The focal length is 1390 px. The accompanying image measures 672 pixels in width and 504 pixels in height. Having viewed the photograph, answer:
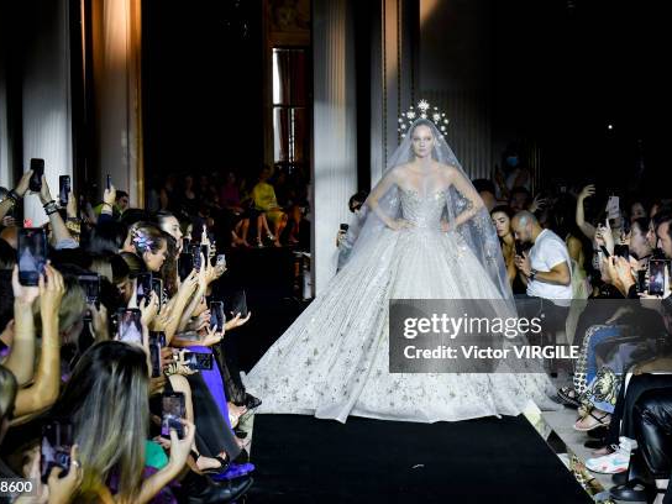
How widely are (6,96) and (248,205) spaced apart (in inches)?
356

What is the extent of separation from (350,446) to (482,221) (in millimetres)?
2014

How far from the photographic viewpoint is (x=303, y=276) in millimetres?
13411

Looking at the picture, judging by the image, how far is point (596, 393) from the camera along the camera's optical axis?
21.9 ft

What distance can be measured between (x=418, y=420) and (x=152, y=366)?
2981mm

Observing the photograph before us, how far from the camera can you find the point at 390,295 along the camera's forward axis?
7.66m

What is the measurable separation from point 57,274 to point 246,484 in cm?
142

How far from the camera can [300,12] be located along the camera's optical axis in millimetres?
22683

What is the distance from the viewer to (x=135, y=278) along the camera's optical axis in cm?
553

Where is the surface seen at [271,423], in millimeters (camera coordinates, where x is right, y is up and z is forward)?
(-336, -886, 7192)

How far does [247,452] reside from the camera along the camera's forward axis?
6422 millimetres

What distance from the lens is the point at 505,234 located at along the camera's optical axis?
9.22 metres

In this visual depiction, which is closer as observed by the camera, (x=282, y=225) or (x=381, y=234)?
(x=381, y=234)

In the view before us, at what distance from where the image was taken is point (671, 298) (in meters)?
6.08

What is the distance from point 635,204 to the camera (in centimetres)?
990

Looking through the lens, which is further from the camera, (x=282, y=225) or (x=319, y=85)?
(x=282, y=225)

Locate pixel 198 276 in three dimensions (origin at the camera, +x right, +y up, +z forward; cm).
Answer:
(-59, -10, 590)

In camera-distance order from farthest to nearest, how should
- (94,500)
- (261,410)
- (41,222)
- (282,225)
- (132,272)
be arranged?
(282,225)
(41,222)
(261,410)
(132,272)
(94,500)

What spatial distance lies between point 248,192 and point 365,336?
46.4 feet

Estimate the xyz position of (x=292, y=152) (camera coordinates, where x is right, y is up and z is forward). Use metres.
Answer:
(-0.73, 1.65, 23.04)

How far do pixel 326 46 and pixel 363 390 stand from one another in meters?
5.84

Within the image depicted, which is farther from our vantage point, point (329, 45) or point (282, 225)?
point (282, 225)

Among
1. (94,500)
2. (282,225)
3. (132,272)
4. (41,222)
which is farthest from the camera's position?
(282,225)
